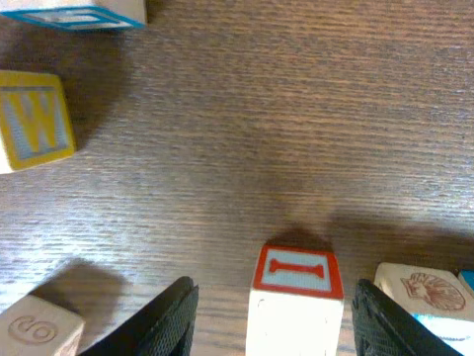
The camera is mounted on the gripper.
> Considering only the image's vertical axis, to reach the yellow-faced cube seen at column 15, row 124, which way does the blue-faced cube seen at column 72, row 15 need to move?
down
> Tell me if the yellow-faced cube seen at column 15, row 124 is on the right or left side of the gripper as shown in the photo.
left
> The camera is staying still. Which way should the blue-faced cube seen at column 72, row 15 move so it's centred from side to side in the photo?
right
